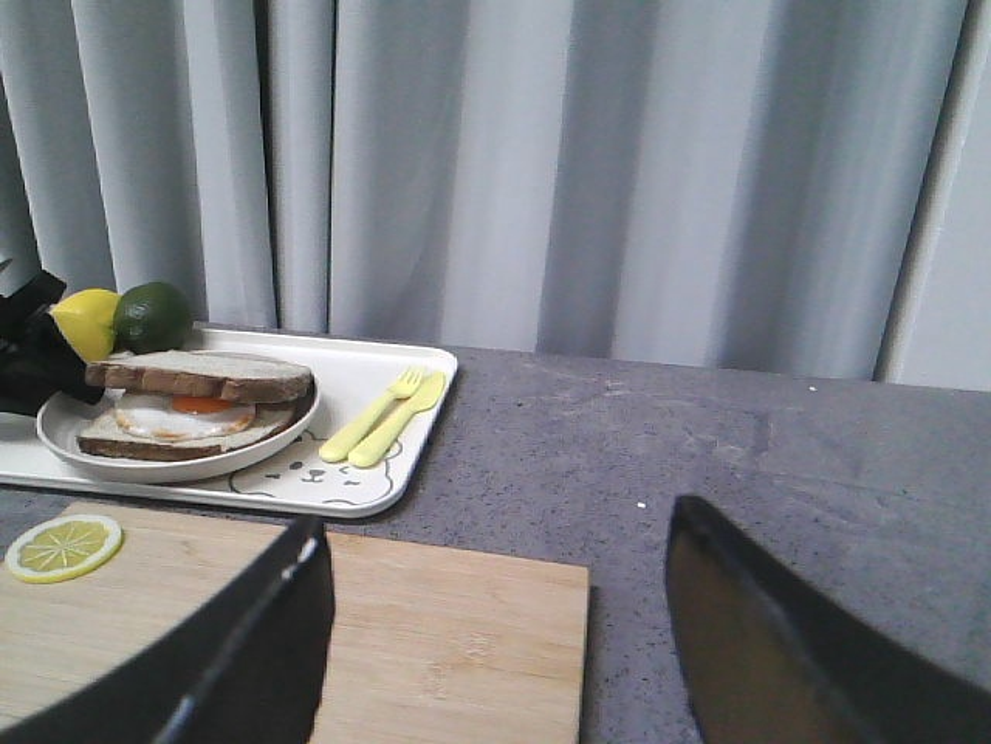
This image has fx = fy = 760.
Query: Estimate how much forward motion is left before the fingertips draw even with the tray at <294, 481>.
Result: 37.1 cm
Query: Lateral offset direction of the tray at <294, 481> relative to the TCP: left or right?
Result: left
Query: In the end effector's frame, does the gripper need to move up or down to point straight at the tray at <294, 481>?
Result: down
